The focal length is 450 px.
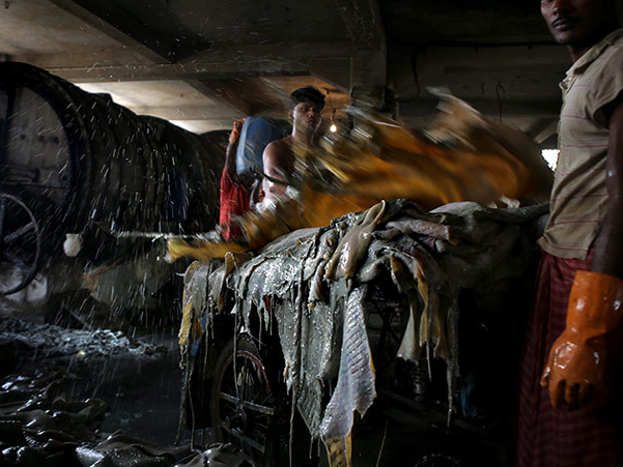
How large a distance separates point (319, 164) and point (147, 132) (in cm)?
654

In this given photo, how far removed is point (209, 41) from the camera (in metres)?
6.70

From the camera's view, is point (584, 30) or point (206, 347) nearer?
point (584, 30)

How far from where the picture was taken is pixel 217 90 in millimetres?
8707

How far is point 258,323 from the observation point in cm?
339

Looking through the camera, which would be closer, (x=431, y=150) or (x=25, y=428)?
(x=431, y=150)

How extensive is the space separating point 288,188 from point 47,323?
609 cm

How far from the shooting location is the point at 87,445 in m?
2.90

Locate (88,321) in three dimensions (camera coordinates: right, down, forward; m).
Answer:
(-3.91, 1.54, 7.71)

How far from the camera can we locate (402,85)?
6.11 metres

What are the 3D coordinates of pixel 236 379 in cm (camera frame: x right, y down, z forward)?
(-57, 112, 341)

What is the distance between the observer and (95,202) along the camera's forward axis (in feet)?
22.3

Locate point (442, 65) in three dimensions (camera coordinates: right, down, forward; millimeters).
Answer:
(1715, -2211, 5936)

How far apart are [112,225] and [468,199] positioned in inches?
237

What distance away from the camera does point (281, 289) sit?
8.50 ft

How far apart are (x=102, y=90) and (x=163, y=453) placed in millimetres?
9181

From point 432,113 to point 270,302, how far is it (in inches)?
243

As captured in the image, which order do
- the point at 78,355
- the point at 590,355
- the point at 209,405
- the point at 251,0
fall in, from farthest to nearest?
the point at 78,355 > the point at 251,0 > the point at 209,405 > the point at 590,355

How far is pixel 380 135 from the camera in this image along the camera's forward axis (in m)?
2.59

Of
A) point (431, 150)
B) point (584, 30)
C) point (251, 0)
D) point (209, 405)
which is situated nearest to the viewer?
point (584, 30)

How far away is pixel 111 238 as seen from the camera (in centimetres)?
773

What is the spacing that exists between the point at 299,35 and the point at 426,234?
527 cm

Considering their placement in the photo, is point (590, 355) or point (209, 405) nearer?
point (590, 355)
